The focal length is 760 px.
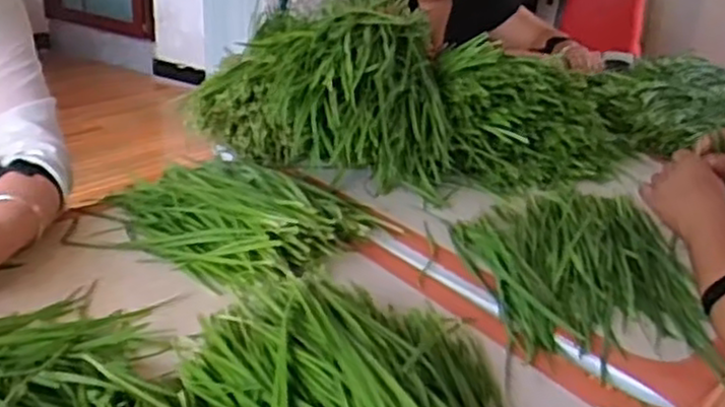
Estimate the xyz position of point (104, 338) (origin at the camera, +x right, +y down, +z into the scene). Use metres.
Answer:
(-0.234, 0.122, 0.683)

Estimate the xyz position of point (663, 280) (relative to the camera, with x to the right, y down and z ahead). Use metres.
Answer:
(0.339, 0.087, 0.860)

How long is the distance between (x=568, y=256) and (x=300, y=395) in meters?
0.408

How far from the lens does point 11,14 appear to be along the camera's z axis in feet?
3.136

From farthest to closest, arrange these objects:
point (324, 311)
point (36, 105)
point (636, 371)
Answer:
point (36, 105)
point (636, 371)
point (324, 311)

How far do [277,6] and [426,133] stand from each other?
91.5 cm

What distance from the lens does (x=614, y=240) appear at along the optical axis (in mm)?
899

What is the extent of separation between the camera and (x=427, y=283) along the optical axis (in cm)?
81.7

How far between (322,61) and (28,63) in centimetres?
38.0

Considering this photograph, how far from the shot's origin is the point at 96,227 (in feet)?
2.927

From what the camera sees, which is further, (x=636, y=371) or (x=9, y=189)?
(x=9, y=189)

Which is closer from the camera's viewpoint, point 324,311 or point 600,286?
point 324,311

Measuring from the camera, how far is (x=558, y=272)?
83.4 centimetres

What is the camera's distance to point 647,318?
2.580ft

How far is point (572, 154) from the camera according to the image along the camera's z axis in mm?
1067

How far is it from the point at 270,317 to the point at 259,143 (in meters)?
0.468

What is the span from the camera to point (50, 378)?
61.7cm

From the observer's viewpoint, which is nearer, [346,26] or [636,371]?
[636,371]

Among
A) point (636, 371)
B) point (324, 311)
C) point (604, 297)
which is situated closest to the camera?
point (324, 311)

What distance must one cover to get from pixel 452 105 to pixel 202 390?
1.834 ft

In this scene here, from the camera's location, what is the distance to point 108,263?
2.689 feet

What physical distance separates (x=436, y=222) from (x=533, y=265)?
5.45 inches

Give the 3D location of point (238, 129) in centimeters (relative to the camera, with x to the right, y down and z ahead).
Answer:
(-17.5, -10.4, 105.7)
